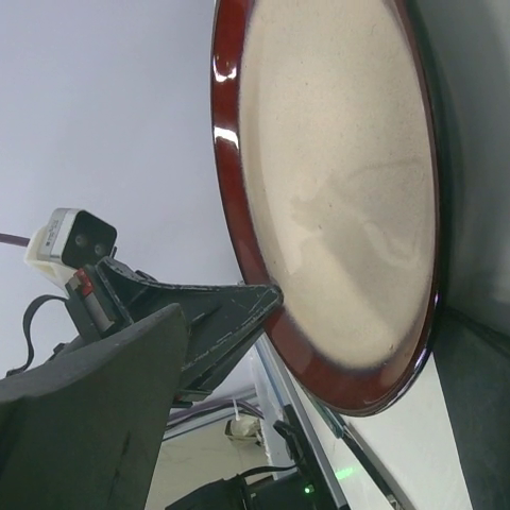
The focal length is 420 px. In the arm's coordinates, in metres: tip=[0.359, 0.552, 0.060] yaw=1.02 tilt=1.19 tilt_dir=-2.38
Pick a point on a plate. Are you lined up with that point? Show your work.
Plate: at (335, 181)
Where the gripper would land if it went straight down: (380, 287)
Error right in the picture ≈ -0.043 m
Error up in the picture ≈ 0.025 m
Picture right, in the arm's axes = (cos(yaw), sin(yaw)) = (cos(1.02), sin(1.02)) = (0.523, 0.852)
Picture up, in the arm's axes = (-sin(yaw), cos(yaw)) = (-0.852, 0.523)
Move = error right · picture right + error up · picture up = -0.043 · (0.523, 0.852) + 0.025 · (-0.852, 0.523) = (-0.044, -0.024) m
Goal = tip + move = (0.359, 0.552) + (-0.044, -0.024) = (0.315, 0.528) m
Distance to move = √((-0.044)² + (-0.024)²) = 0.050 m
Lined up (within 0.02 m)? 0.050 ≥ 0.02, so no
